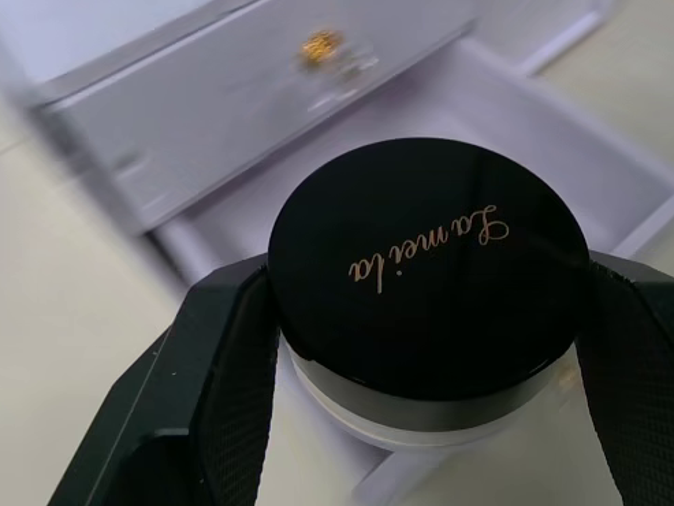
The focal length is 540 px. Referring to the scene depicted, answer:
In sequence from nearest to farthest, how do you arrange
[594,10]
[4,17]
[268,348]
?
[268,348], [4,17], [594,10]

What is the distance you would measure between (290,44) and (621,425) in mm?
142

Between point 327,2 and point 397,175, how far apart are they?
0.336 ft

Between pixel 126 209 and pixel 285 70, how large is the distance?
66mm

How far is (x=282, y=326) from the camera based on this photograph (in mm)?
84

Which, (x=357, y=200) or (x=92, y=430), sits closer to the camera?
(x=92, y=430)

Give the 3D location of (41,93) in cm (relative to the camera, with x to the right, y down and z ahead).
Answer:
(-7.9, -4.3, 14.6)

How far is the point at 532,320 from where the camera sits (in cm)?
7.6

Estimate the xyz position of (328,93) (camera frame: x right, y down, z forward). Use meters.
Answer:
(-0.003, -0.057, 0.191)

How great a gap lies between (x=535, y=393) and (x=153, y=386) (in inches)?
2.12

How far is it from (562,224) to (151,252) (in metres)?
0.145

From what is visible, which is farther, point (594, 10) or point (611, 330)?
point (594, 10)

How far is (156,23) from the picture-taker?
0.513ft

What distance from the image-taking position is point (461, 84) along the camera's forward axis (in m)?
0.244

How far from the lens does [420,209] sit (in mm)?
87

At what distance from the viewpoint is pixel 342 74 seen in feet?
0.621

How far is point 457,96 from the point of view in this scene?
24.8cm

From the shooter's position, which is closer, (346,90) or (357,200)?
(357,200)

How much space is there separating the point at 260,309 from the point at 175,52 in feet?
0.323

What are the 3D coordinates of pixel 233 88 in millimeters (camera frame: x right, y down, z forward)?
(-32, -51, 166)

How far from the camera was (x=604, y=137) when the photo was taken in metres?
0.202

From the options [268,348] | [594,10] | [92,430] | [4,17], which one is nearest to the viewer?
[92,430]

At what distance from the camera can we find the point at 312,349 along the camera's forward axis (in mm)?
77
